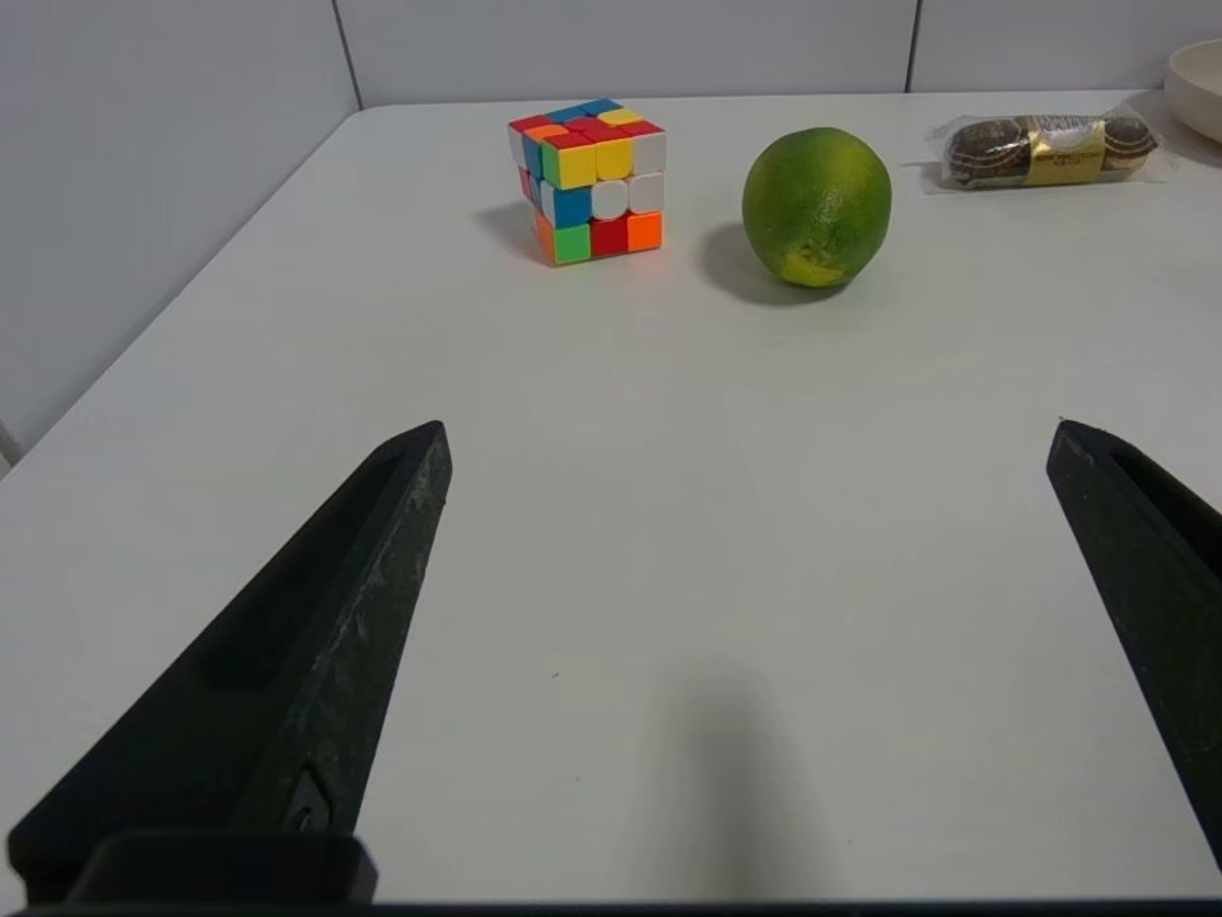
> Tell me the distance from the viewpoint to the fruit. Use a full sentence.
Measured from the camera, the fruit is 33.2 cm away.
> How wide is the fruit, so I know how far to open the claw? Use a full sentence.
The width across the fruit works out to 6.3 cm.
